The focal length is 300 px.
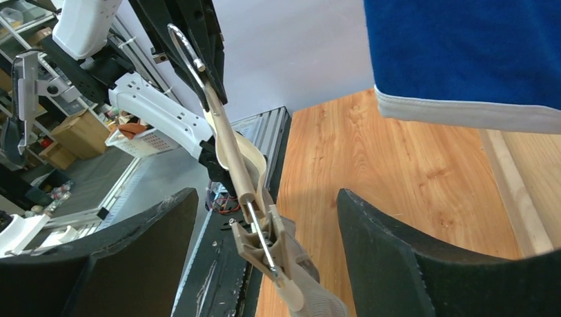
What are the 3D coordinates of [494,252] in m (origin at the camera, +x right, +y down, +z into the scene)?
(0.253, 0.111, 0.349)

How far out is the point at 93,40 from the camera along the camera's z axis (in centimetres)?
46.0

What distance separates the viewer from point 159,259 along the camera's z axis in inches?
4.01

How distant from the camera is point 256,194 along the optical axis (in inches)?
7.17

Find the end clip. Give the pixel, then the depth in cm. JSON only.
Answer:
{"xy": [259, 245], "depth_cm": 16.5}

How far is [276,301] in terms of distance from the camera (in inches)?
16.68

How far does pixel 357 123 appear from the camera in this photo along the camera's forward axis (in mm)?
647

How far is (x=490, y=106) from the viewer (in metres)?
0.125

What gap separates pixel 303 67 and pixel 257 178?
23.45 inches

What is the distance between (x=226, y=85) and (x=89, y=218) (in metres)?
0.534

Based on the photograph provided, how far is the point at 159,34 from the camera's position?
26.6 cm

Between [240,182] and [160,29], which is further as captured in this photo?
[160,29]

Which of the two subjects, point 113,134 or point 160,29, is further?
point 113,134

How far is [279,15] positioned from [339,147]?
34.0 centimetres

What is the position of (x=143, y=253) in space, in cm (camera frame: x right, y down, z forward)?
(-4.2, 2.9, 9.0)

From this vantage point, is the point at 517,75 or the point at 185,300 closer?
the point at 517,75

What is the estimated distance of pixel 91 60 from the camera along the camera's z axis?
19.82 inches

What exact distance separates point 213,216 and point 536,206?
0.520 meters
